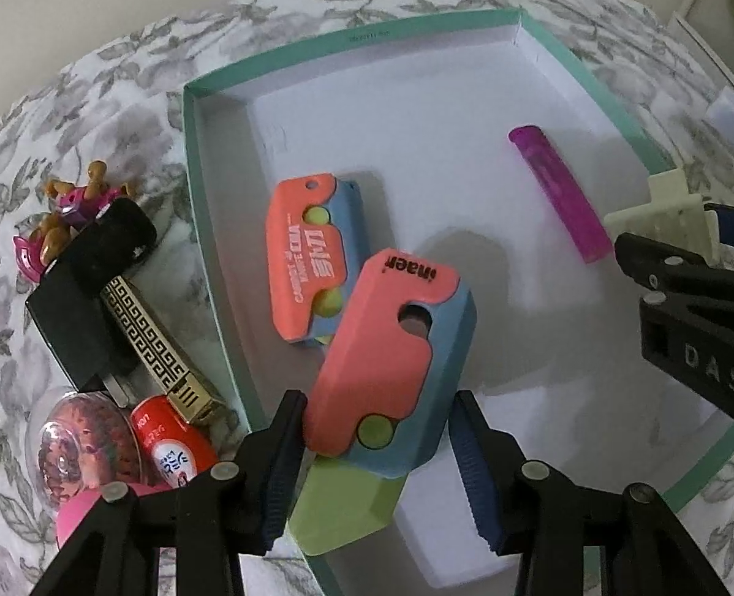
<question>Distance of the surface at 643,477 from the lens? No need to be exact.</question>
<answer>It's 127 mm away.</answer>
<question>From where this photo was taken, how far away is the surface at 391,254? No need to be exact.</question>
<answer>Its depth is about 117 mm.</answer>
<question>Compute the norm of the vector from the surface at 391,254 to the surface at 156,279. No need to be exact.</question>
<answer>124 mm or so.</answer>
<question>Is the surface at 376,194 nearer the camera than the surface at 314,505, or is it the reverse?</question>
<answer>The surface at 314,505.</answer>
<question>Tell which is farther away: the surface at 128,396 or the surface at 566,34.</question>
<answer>Farther: the surface at 566,34</answer>
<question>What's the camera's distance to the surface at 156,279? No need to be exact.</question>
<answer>Roughly 167 mm from the viewpoint.</answer>
